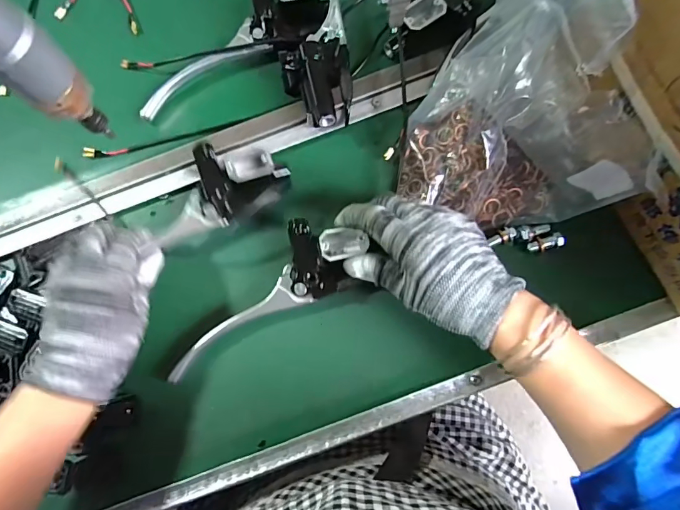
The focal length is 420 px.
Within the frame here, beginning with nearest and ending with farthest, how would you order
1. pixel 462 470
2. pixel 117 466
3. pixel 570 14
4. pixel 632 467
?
pixel 632 467 < pixel 570 14 < pixel 117 466 < pixel 462 470

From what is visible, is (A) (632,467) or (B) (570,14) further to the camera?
(B) (570,14)

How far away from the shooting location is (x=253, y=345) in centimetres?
36.3

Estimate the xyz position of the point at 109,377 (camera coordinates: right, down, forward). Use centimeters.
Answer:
(-17.2, 9.1, 29.6)

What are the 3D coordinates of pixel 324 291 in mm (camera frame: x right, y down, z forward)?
(-15, 32, 353)

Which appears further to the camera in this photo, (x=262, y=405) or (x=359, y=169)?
(x=359, y=169)

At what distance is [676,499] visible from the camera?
0.829ft

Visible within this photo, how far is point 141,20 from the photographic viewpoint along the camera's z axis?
43.8cm

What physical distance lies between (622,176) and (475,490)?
0.915 ft

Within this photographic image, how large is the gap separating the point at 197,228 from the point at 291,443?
7.88 inches

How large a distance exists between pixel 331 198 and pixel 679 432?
29.7 cm

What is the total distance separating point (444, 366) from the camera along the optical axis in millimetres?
349

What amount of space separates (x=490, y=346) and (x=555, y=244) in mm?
128

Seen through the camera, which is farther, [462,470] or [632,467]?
[462,470]

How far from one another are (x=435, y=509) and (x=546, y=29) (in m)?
0.33

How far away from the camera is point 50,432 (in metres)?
0.28

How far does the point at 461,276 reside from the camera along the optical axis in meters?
0.29

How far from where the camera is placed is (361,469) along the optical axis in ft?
1.20

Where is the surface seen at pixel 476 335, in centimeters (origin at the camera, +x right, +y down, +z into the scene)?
(9.2, 5.6, 29.1)

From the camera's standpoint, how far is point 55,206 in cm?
38.6

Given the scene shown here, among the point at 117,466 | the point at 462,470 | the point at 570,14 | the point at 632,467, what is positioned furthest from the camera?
the point at 462,470

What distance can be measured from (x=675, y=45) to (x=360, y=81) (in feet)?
0.78

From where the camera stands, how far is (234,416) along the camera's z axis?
0.35 meters
